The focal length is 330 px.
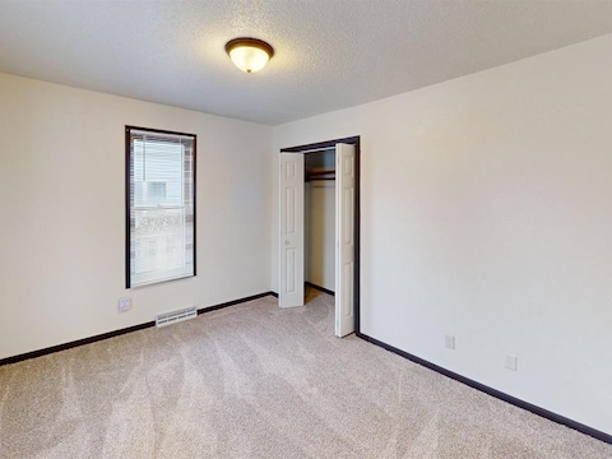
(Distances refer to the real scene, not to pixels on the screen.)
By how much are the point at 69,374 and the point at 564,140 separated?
401 cm

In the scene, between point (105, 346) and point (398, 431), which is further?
point (105, 346)

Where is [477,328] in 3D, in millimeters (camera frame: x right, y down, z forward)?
(1334, 777, 2694)

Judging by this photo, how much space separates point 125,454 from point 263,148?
12.1 feet

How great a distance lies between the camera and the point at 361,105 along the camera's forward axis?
11.3ft

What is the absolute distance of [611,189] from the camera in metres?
2.10

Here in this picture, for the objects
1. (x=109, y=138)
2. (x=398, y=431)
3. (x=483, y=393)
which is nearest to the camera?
(x=398, y=431)

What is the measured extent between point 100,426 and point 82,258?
5.43ft

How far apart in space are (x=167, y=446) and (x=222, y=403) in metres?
0.48

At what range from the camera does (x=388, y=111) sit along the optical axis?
322cm

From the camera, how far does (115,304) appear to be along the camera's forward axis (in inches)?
129

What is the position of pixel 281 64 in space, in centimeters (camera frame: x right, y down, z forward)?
(-20, -123, 245)

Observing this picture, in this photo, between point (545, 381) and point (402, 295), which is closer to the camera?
point (545, 381)

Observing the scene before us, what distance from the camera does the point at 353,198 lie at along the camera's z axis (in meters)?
3.58

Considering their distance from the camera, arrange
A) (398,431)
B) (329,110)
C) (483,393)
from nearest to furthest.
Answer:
(398,431), (483,393), (329,110)

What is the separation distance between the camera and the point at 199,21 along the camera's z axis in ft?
5.99

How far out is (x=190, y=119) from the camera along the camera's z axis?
12.3 ft

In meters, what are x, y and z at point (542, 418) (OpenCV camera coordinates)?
(1.58, 1.27, 2.34)

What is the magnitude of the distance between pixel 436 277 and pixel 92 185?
3.31 meters

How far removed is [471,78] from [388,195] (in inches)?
45.2

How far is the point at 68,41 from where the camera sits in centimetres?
202

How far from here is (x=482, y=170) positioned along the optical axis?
2627 millimetres

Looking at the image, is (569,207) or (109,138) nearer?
(569,207)
